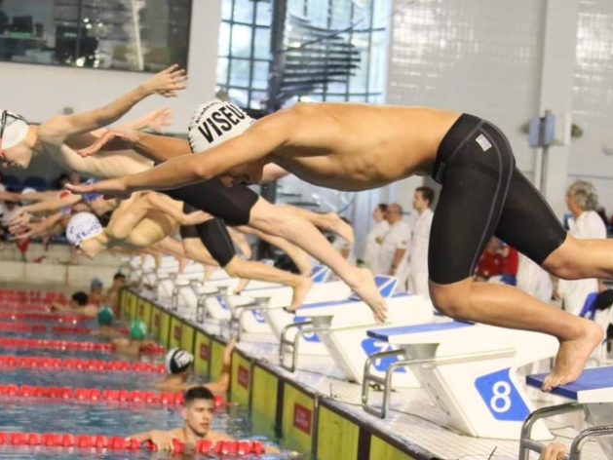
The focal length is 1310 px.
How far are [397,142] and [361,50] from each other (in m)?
17.6

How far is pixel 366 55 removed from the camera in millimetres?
21362

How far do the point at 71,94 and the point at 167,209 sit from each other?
28.9 feet

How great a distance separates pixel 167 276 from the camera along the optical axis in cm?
1609

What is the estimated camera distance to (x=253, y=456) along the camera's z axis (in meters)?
6.48

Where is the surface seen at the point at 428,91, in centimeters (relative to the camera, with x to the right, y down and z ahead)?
(174, -199, 1869)

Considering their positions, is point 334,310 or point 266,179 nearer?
point 266,179

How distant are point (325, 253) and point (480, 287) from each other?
7.23 ft

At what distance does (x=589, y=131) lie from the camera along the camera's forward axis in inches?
759

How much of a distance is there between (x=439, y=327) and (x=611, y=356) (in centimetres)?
559

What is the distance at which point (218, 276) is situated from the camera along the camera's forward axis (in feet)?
43.1

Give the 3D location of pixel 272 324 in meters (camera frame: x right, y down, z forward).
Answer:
(-0.25, 0.68, 9.44)

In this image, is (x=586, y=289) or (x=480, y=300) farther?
(x=586, y=289)

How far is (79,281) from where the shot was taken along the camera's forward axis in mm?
20431

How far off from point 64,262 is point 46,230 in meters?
8.78

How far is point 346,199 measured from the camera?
70.7 feet

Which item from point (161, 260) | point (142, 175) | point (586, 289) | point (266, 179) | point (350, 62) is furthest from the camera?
point (350, 62)

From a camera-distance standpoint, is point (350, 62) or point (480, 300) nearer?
point (480, 300)

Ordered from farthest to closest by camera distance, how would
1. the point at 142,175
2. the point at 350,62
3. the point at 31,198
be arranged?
the point at 350,62 → the point at 31,198 → the point at 142,175

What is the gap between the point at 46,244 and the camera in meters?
20.5

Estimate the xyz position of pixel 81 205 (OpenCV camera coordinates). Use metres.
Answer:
(-2.09, -0.23, 12.15)

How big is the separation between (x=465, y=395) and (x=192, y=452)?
1499 mm

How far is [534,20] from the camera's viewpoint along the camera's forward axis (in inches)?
739
